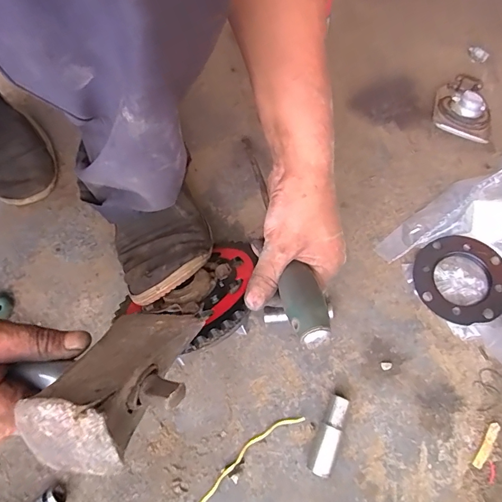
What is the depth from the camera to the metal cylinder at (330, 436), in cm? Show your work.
Edge pixels: (340, 395), (316, 475)
True size parallel to the image plane ≈ 8.6 cm
Size in the image = sqrt((340 - 316)^2 + (475 - 395)^2) = 84 px
Focal length ≈ 400 px
Depth = focal length * true size / size in the image = 400 * 8.6 / 84 = 41.0 cm
